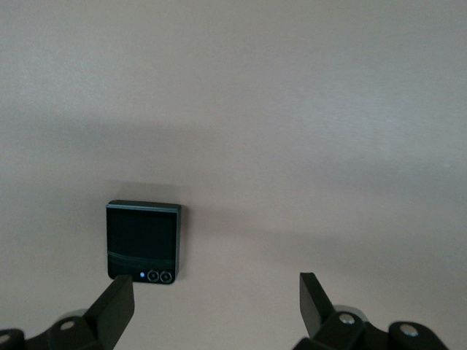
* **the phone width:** 7.0 cm
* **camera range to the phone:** 27.7 cm
